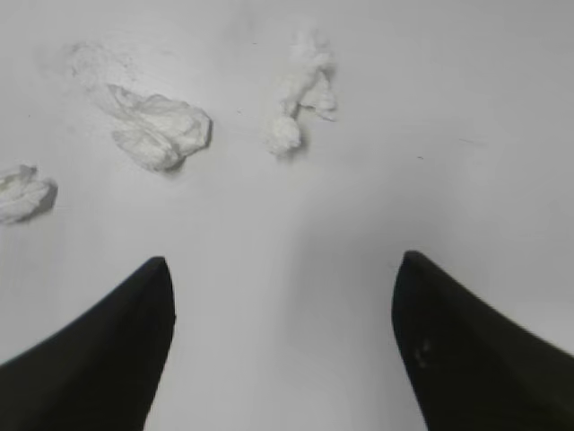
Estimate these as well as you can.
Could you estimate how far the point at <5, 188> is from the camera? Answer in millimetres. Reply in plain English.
Somewhere near 297 millimeters.

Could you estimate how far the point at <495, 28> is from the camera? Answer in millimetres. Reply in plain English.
Somewhere near 320 millimeters.

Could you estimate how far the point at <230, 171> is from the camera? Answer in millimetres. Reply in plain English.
Somewhere near 317 millimeters.

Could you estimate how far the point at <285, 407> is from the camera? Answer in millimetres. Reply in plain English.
Somewhere near 334 millimeters.

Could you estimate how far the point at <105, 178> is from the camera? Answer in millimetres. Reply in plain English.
Somewhere near 311 millimeters.

